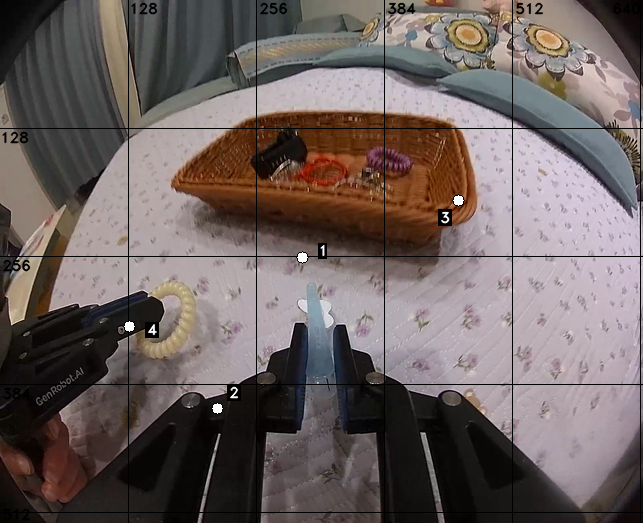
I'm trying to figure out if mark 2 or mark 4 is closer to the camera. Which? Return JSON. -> {"value": "mark 2"}
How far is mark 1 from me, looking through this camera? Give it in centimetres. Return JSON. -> {"value_cm": 20.3}
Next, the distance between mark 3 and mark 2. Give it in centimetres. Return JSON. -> {"value_cm": 16.5}
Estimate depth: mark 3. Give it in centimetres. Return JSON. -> {"value_cm": 13.5}
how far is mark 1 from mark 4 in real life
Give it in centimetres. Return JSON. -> {"value_cm": 14.2}
